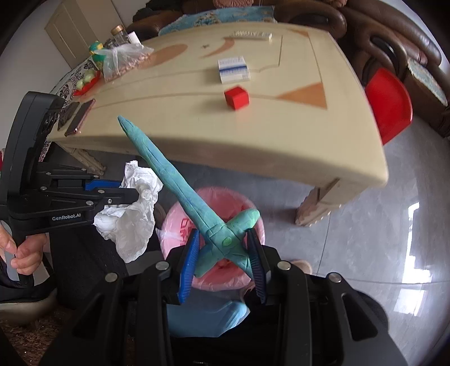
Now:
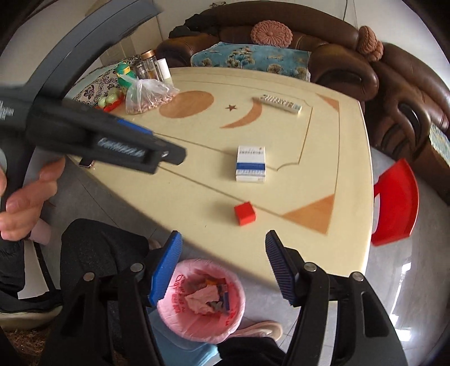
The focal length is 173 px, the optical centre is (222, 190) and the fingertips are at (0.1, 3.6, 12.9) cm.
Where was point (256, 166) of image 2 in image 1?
[238, 67]
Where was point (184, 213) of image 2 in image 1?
[175, 118]
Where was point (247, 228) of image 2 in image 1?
[242, 111]
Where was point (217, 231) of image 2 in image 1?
[211, 120]
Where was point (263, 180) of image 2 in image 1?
[248, 76]
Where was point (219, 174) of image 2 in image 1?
[204, 83]
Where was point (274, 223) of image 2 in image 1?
[269, 104]
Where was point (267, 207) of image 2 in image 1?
[258, 93]
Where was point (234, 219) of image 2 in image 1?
[227, 107]
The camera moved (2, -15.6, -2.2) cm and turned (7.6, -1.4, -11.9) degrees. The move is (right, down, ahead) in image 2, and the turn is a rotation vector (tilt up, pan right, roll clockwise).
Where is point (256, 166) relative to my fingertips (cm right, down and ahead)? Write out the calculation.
Same point in image 1: (238, 67)
Lens distortion: too large to triangulate
Depth by eye ≈ 35.1 cm
Right of the camera = (x − centre x) × depth ÷ focal length = (256 − 222) × 35.1 ÷ 173 = 6.9 cm
Down from the camera = (y − centre y) × depth ÷ focal length = (166 − 190) × 35.1 ÷ 173 = -4.9 cm
From the fingertips = (right, down, depth) − fingertips = (6.9, -4.9, 35.1) − (0.1, 3.6, 12.9) = (6.8, -8.5, 22.2) cm
Would closing now pinch that exact spot? no
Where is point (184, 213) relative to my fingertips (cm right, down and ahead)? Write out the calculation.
Same point in image 1: (175, 118)
Lens distortion: too large to triangulate
Depth by eye ≈ 33.8 cm
Right of the camera ≈ -7.7 cm
Down from the camera ≈ 4.7 cm
From the fingertips = (right, down, depth) − fingertips = (-7.7, 4.7, 33.8) − (0.1, 3.6, 12.9) = (-7.8, 1.1, 20.9) cm
Would closing now pinch that exact spot? no
